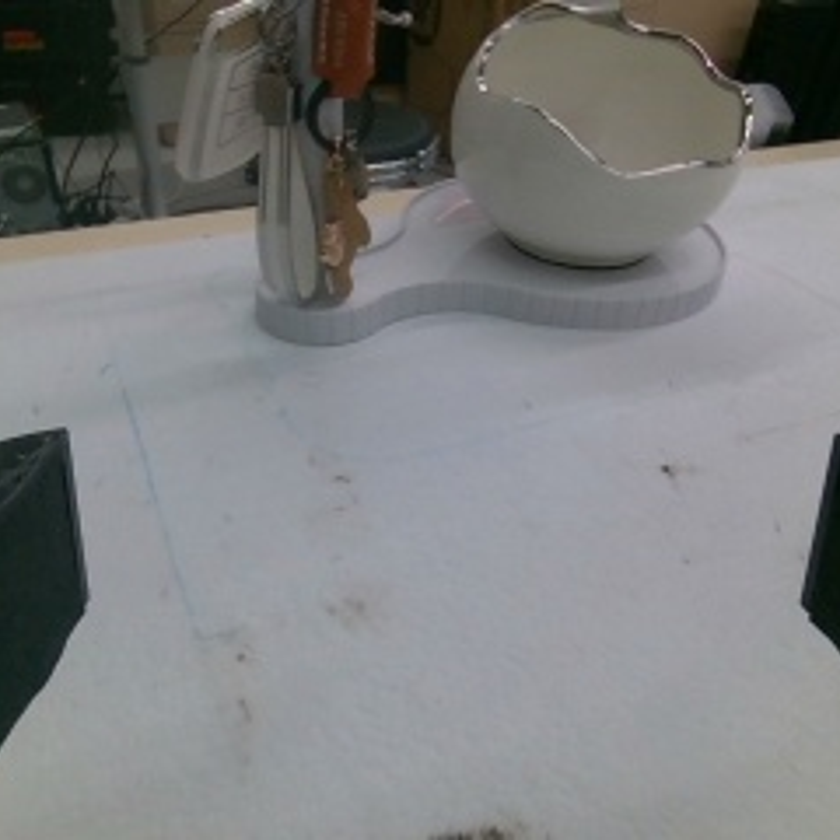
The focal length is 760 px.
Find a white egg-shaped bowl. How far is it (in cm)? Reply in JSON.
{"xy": [600, 120], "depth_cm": 39.7}
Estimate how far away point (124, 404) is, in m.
0.292
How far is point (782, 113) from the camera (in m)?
2.215
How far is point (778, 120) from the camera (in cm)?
219.9
